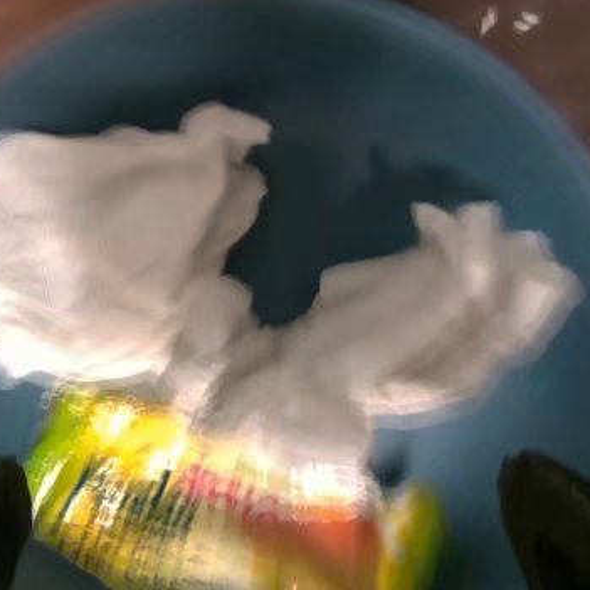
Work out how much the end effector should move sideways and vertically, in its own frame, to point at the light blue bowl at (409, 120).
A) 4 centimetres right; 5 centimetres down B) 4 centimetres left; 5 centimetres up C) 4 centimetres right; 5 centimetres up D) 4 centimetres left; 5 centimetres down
C

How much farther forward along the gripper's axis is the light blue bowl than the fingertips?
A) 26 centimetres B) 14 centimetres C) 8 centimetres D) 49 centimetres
C

